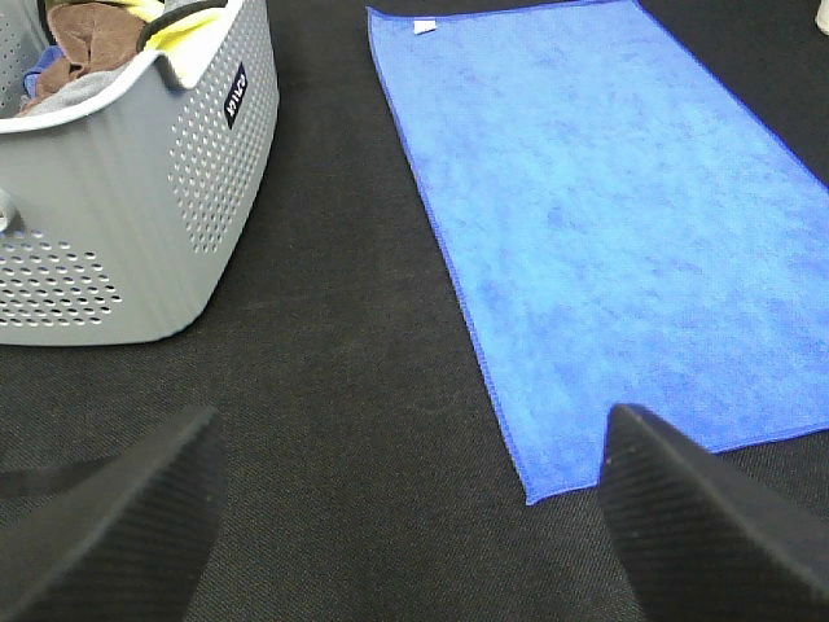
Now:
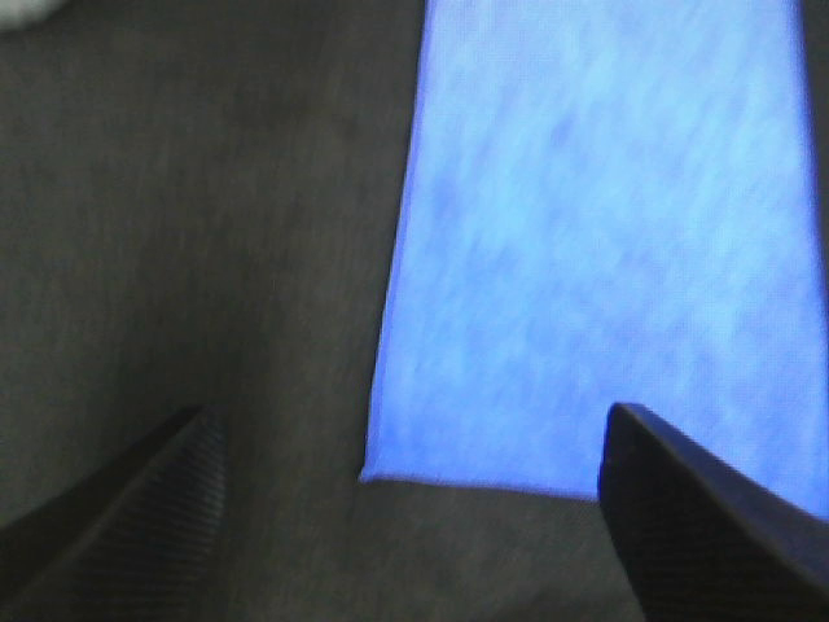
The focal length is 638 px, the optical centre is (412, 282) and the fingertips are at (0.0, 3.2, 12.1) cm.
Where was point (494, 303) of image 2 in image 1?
[567, 344]
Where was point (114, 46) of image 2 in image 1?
[246, 312]
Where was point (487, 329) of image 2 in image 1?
[572, 364]
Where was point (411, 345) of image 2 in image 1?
[517, 398]
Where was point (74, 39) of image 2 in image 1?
[223, 319]
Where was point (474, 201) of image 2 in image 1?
[513, 287]
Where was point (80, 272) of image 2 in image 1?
[280, 445]
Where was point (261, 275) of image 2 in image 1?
[389, 398]
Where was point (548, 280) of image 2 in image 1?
[601, 312]
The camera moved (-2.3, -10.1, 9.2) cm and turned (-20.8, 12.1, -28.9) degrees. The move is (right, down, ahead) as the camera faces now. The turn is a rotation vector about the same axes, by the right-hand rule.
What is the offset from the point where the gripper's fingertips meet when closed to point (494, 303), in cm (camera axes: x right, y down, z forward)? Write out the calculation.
Match in image 1: (567, 344)
Lens distortion: small
Without the rotation = (567, 344) rotated by (20.8, -12.1, 28.9) degrees = (444, 153)
Shift in y = 153 - 303 = -150 px
Pixels from centre = 153 - 282 = -129 px
Depth = (focal length * move down - pixels from centre * move ahead) / shift = (638 * (-10.1) - (-129) * 9.2) / (-150) = (-6443.8 - (-1186.8)) / (-150) = -5257 / (-150) = 35.0 cm
Right of the camera = (x - centre x) * depth / focal length = (494 - 412) * 35.0 / 638 = 4.5 cm
Down from the camera = (y - centre y) * depth / focal length = (303 - 282) * 35.0 / 638 = 1.2 cm
From the fingertips = (right, down, depth) - fingertips = (4.5, 1.2, 35.0) - (0.0, 3.2, 12.1) = (4.5, -2.0, 22.9) cm
Would the fingertips close on that exact spot? no
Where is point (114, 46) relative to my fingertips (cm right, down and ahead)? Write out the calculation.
Match in image 1: (246, 312)
Lens distortion: small
Without the rotation = (246, 312) rotated by (20.8, -12.1, 28.9) degrees = (147, -64)
Shift in y = -64 - 46 = -110 px
Pixels from centre = -64 - 282 = -346 px
Depth = (focal length * move down - pixels from centre * move ahead) / shift = (638 * (-10.1) - (-346) * 9.2) / (-110) = (-6443.8 - (-3183.2)) / (-110) = -3260.6 / (-110) = 29.6 cm
Right of the camera: about -13.6 cm
Down from the camera: about -10.9 cm
From the fingertips = (right, down, depth) - fingertips = (-13.6, -10.9, 29.6) - (0.0, 3.2, 12.1) = (-13.6, -14.1, 17.5) cm
Would the fingertips close on that exact spot? no
